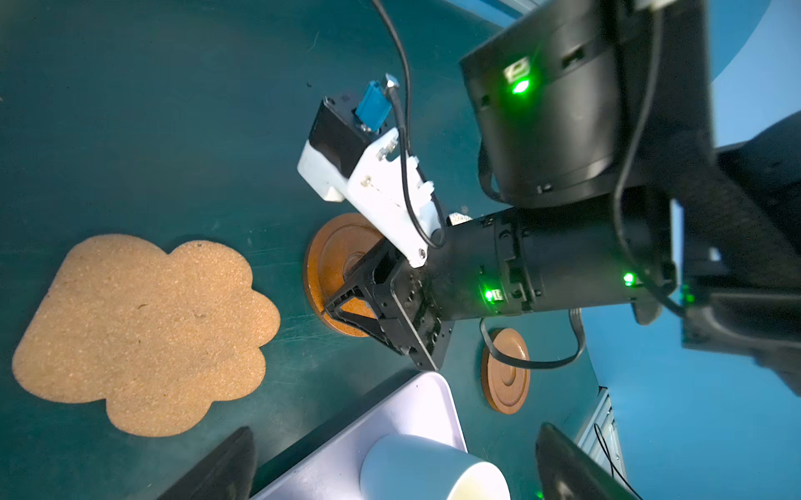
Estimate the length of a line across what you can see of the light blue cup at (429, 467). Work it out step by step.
Physical size ≈ 11.3 cm
Edge pixels: (362, 467), (496, 467)
Apparent size = 496 - 362 = 134 px
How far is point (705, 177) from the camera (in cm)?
8.3
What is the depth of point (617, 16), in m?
0.083
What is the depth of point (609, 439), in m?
0.607
